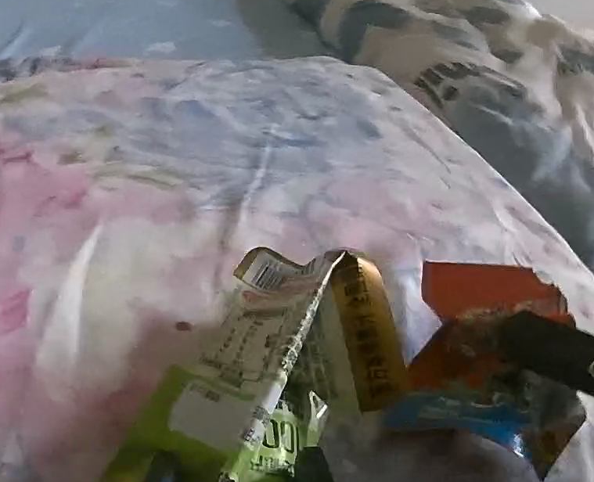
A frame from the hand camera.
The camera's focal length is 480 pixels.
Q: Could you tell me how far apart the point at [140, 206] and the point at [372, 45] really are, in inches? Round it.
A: 19 inches
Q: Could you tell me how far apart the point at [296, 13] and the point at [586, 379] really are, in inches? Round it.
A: 34 inches
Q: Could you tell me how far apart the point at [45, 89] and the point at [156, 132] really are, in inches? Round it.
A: 4 inches
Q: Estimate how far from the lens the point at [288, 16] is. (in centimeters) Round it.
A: 82 centimeters
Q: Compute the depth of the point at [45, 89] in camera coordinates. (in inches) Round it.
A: 11 inches
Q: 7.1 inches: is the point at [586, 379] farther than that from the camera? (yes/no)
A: no
